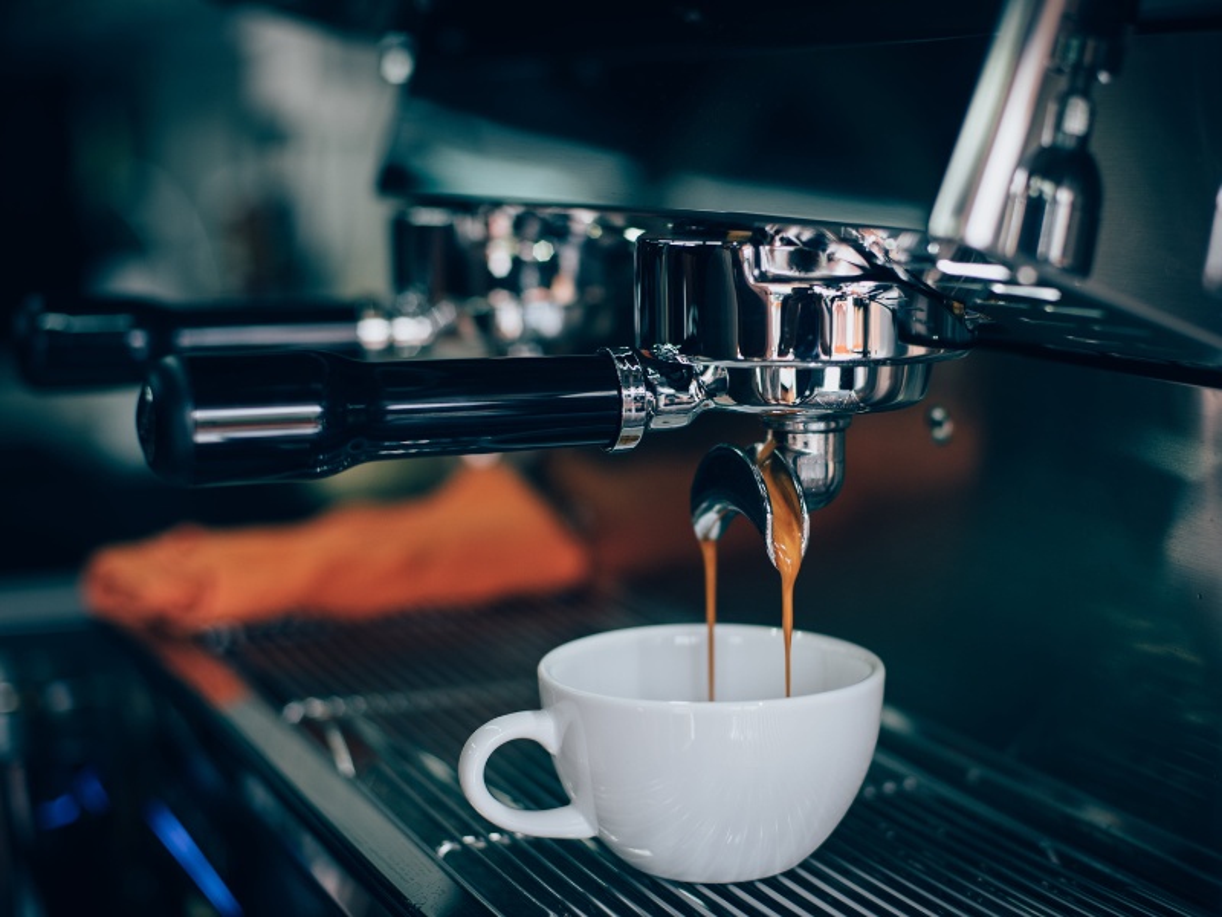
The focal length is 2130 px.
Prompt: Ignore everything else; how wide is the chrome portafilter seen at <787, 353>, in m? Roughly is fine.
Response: 0.08 m.

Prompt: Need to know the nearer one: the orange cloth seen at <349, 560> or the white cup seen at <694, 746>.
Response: The white cup.

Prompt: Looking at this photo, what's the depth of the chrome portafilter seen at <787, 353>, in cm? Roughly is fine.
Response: 54 cm.

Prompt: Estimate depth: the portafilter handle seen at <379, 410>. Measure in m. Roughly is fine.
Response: 0.53 m.

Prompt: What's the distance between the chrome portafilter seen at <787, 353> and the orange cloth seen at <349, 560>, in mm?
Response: 330 mm.

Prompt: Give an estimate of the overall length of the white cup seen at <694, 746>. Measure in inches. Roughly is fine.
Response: 4 in.

